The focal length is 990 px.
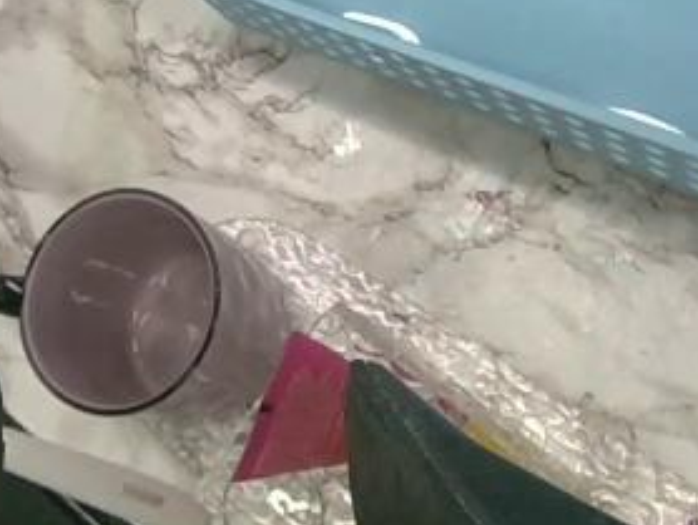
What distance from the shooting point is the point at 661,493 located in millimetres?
387

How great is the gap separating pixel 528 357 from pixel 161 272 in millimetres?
168

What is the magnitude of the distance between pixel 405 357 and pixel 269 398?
0.153 m

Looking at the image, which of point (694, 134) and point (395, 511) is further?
point (694, 134)

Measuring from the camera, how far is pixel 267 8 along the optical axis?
1.293 feet

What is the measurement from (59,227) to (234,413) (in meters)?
0.115

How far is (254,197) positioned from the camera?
0.465 m

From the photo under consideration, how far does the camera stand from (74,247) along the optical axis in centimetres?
39.9

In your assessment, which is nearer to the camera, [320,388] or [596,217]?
[320,388]

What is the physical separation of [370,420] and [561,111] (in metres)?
0.247

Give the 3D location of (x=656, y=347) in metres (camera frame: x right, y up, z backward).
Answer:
(0.117, -0.033, -0.399)

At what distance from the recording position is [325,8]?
474 millimetres

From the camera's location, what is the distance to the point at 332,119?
18.17 inches

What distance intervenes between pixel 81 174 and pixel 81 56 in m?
0.067

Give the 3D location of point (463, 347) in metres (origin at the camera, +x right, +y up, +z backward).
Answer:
(0.046, -0.036, -0.421)

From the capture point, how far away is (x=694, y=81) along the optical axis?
1.358ft

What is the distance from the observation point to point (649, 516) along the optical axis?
386mm

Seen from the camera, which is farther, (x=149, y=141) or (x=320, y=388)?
(x=149, y=141)

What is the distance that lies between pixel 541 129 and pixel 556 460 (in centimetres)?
13.1

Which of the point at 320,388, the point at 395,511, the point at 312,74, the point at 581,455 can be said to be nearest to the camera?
the point at 395,511

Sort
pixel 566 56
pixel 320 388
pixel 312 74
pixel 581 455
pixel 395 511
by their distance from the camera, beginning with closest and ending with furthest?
pixel 395 511, pixel 320 388, pixel 581 455, pixel 566 56, pixel 312 74

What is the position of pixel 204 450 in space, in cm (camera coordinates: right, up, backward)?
(-6.6, -8.6, -44.5)

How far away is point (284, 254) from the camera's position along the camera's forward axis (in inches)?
17.86
